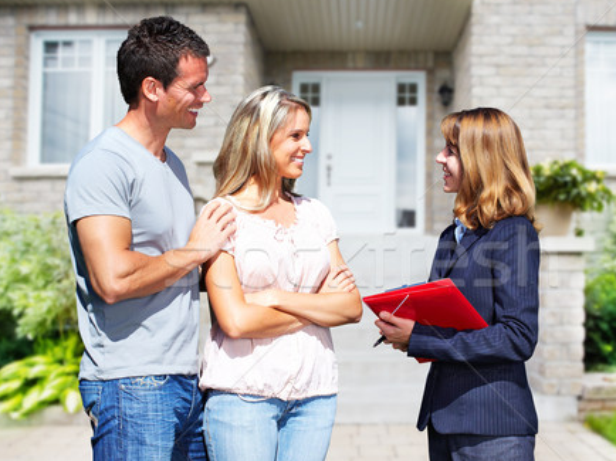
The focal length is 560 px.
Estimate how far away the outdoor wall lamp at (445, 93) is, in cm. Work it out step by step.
Edges: (443, 82), (449, 106)
Actual size ≈ 35.0 cm
Size in pixels = √((449 − 443)² + (106 − 82)²) = 25 px
Distance = focal length × actual size ÷ size in pixels = 560 × 35.0 ÷ 25 = 784.0 cm
